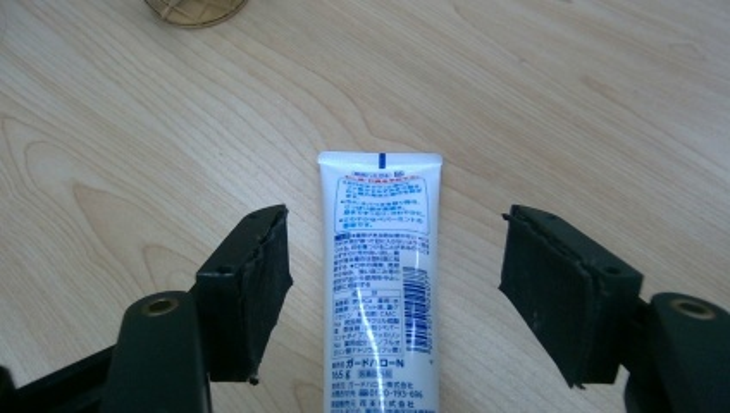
<question>What's the camera depth reading for the tube seen at 379,284?
1: 0.141 m 2: 0.249 m 3: 0.439 m 4: 0.080 m</question>
<answer>1</answer>
<question>What's the camera depth reading for the surface at 395,138?
1: 0.098 m 2: 0.047 m 3: 0.201 m</question>
<answer>3</answer>
<question>What's the camera depth reading for the surface at 345,171?
1: 0.087 m 2: 0.184 m</question>
<answer>2</answer>
<question>What's the camera depth reading for the surface at 83,183?
1: 0.382 m 2: 0.194 m 3: 0.099 m</question>
<answer>2</answer>
<question>What's the camera depth reading for the surface at 675,198?
1: 1.457 m 2: 0.367 m 3: 0.184 m 4: 0.731 m</question>
<answer>3</answer>
